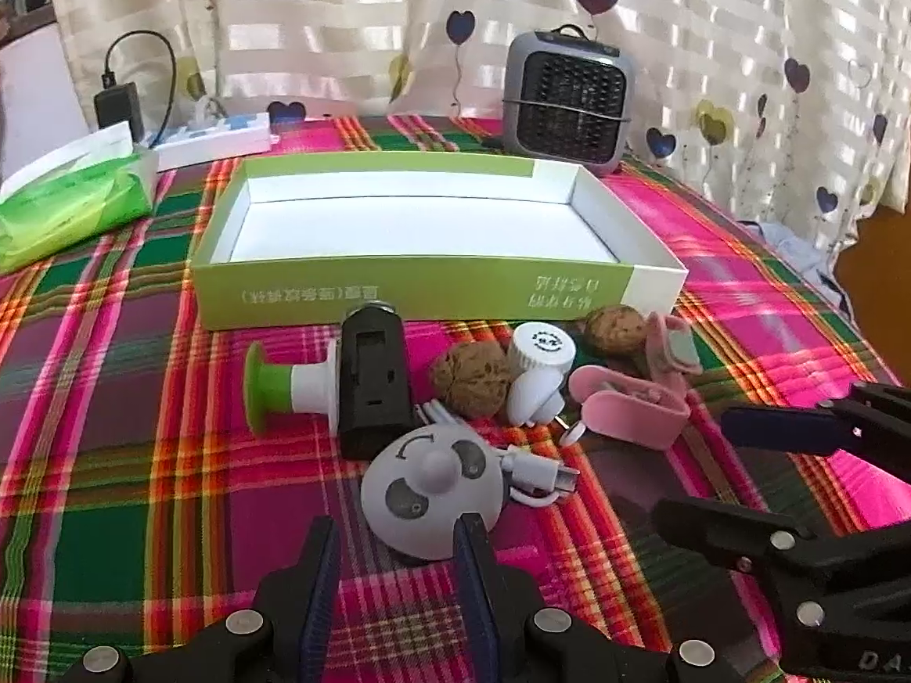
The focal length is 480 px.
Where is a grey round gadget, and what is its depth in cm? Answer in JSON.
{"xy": [436, 473], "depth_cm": 14.0}
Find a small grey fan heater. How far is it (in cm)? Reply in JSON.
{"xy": [567, 84], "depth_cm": 33.3}
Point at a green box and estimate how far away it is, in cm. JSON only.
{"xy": [432, 233], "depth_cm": 28.0}
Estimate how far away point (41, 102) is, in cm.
36.7
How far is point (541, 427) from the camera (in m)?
0.180
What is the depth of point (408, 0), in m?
0.389
